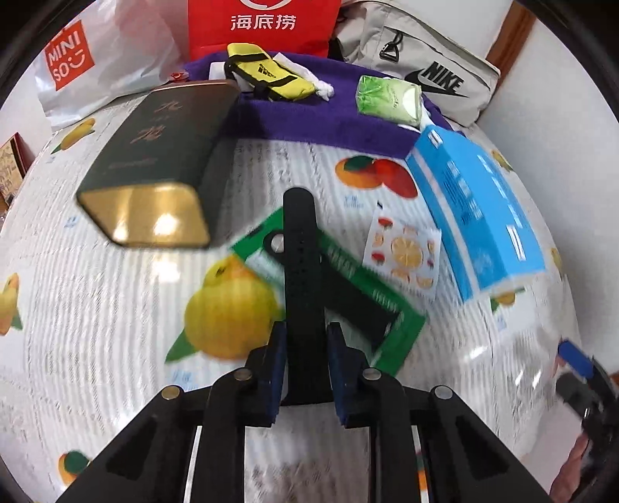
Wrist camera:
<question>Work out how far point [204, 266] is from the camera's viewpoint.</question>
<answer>13.7 cm.</answer>
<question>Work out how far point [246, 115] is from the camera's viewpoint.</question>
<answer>16.9 cm.</answer>
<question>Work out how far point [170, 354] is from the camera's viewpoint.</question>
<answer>11.1 cm.</answer>
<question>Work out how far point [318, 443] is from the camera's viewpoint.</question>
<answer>10.4 cm.</answer>
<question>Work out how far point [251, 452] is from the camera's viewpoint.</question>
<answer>9.6 cm.</answer>
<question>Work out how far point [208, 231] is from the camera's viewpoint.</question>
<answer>12.5 cm.</answer>
